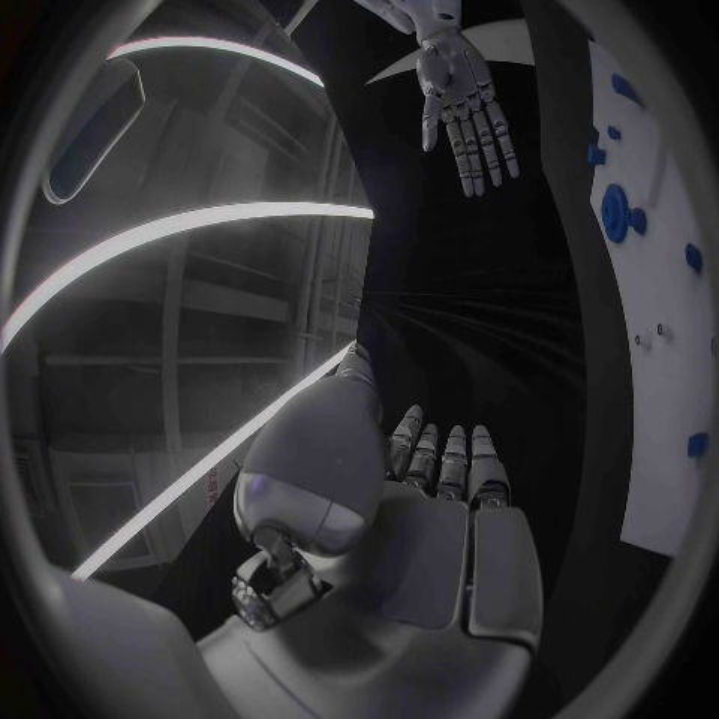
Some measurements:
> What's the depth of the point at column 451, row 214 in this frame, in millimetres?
1045 mm
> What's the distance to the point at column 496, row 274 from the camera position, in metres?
0.875 m
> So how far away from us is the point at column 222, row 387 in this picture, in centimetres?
182.8 cm
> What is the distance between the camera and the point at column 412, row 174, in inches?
41.1 in
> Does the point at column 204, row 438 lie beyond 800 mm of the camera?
yep
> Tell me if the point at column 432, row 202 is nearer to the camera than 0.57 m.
nope
